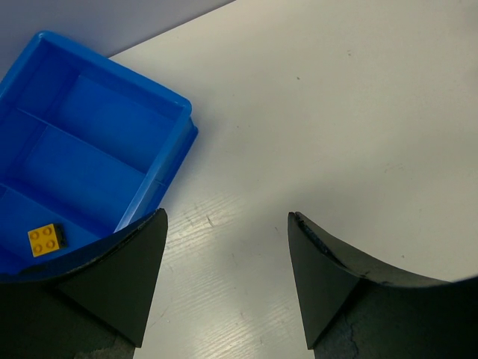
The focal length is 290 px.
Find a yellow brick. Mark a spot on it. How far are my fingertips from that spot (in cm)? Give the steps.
Where the fingertips would meet: pixel (226, 216), depth: about 14.9 cm
Yellow brick: pixel (45, 239), depth: about 34.5 cm
Ahead = object depth - fingertip depth = 34.5 - 14.9 = 19.6 cm
Right of the fingertips: about -22.4 cm
Down from the fingertips: about 5.2 cm
Straight-line distance = sqrt(ahead^2 + right^2 + down^2) = sqrt(19.6^2 + (-22.4)^2 + 5.2^2) = 30.2 cm
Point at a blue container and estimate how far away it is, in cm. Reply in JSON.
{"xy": [97, 142], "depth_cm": 38.3}
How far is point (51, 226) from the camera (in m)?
0.348
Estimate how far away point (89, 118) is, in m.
0.387
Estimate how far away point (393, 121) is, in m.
0.390
